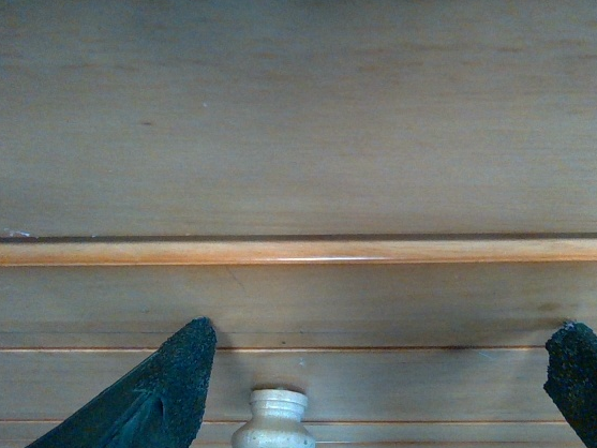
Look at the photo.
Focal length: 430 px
Which way to the pale knob at column 275, row 427 from the tool tip, left or right?
Left
In the gripper's frame of reference, is the pale knob at column 275, row 427 up or down from the jaws' axis, and how much? I need it in mm.
Down by 42 mm
